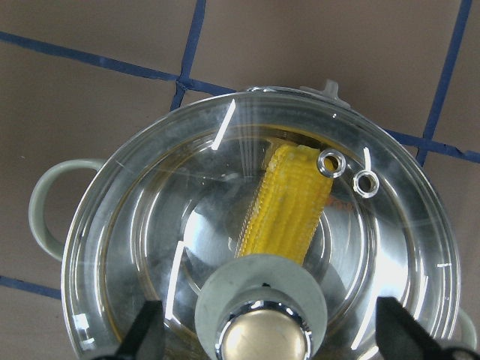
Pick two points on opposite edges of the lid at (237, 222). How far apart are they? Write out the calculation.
Actual size ≈ 22.9 cm
Opposite edges: (72, 222), (448, 224)
Size in the image = √((448 - 72)² + (224 - 222)²) = 376 px
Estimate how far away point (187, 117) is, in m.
0.213
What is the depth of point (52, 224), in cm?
34.4
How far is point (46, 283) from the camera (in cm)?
35.1
